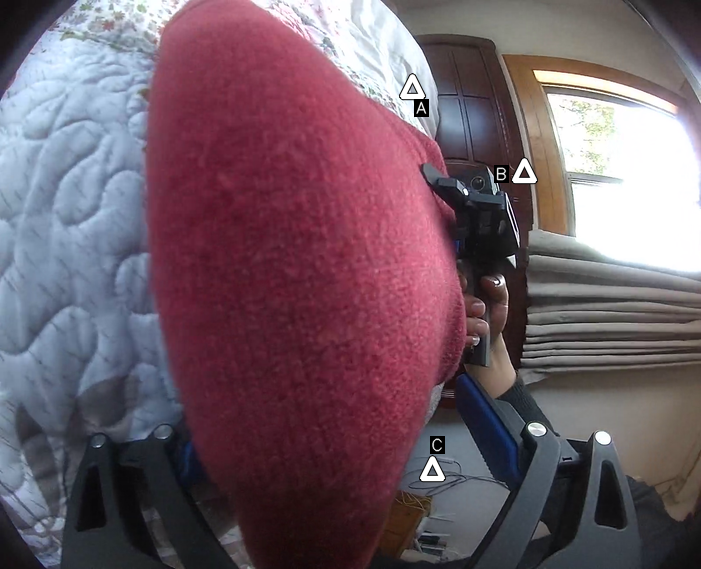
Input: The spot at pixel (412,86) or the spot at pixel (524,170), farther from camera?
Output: The spot at pixel (524,170).
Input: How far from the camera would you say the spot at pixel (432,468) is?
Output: About 47.8 inches.
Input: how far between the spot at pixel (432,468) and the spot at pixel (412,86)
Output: About 68.0 inches.
